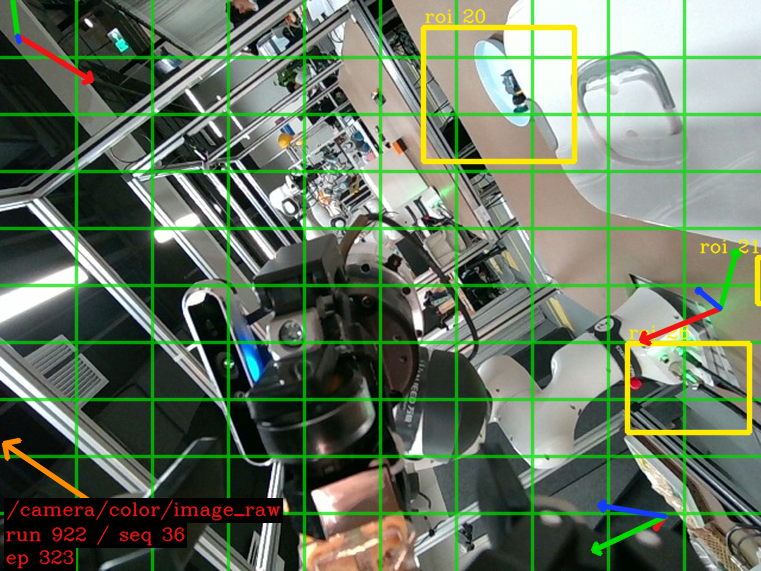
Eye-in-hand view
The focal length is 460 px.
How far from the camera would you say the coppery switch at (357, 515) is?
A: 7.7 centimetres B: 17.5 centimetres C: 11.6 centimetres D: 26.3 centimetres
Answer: D: 26.3 centimetres
